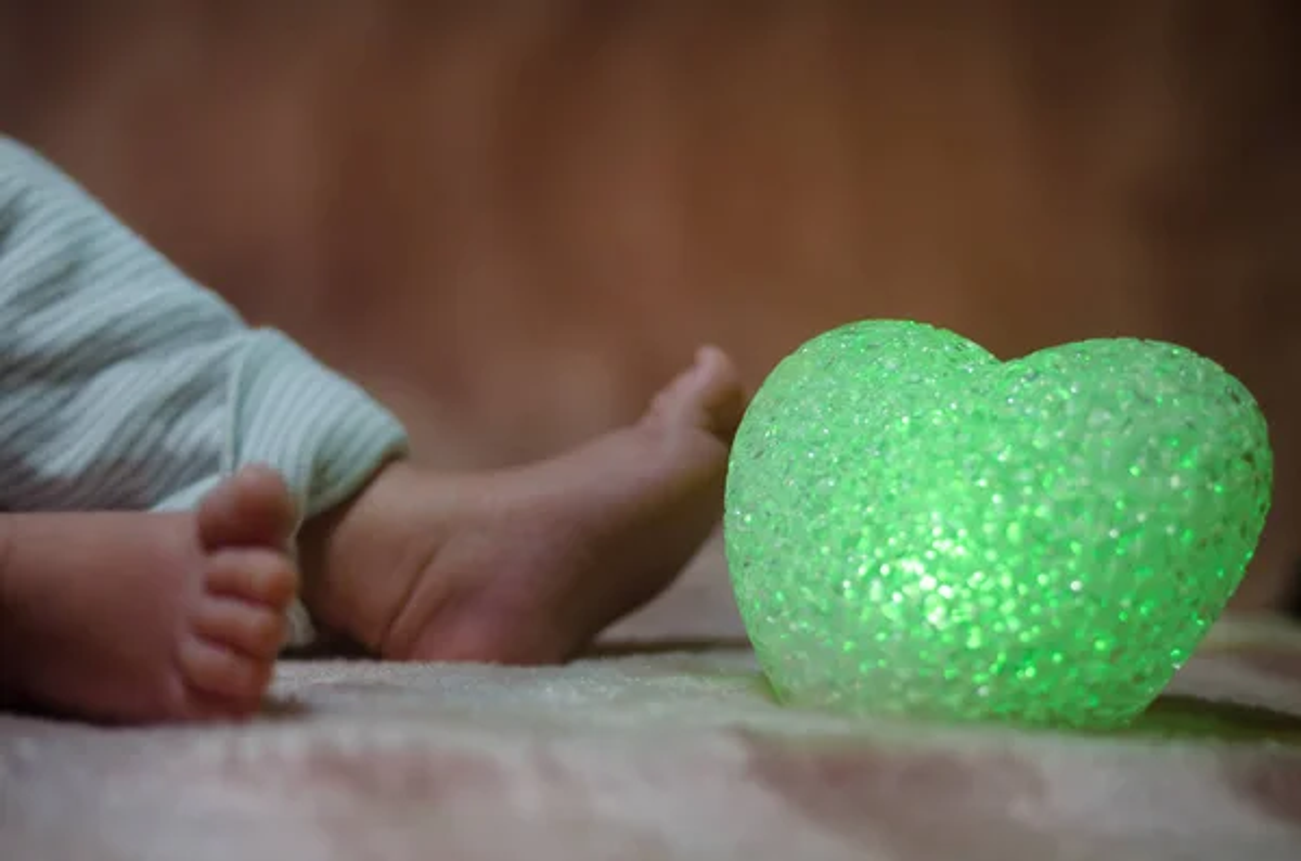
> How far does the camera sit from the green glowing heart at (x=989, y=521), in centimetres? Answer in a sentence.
The camera is separated from the green glowing heart at (x=989, y=521) by 36.1 centimetres.
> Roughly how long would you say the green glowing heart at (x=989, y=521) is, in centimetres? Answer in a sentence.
The estimated length of the green glowing heart at (x=989, y=521) is 9.5 centimetres.
